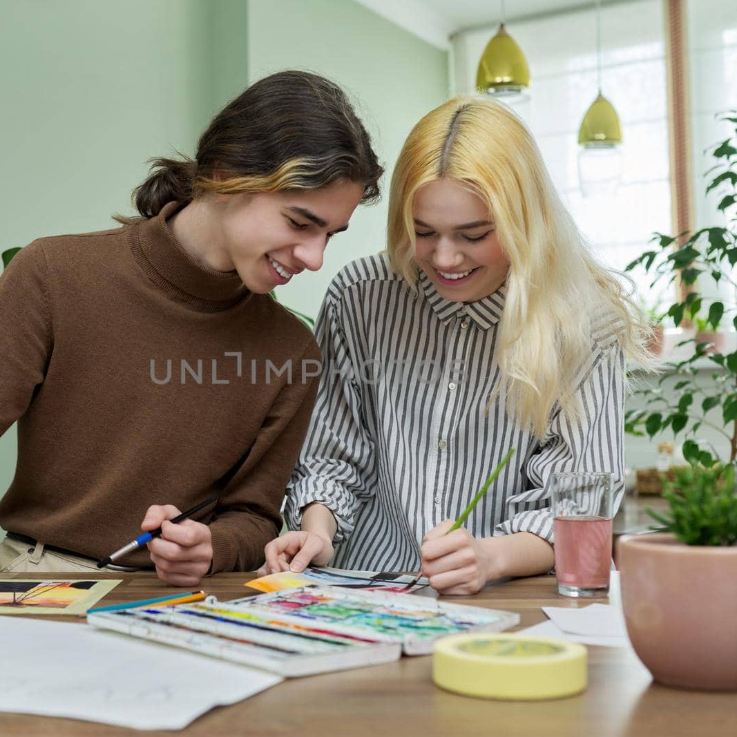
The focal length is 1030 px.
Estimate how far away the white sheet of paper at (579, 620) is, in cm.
102.7
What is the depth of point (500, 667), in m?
0.766
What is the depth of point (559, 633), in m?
0.966
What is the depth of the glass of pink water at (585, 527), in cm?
120.7
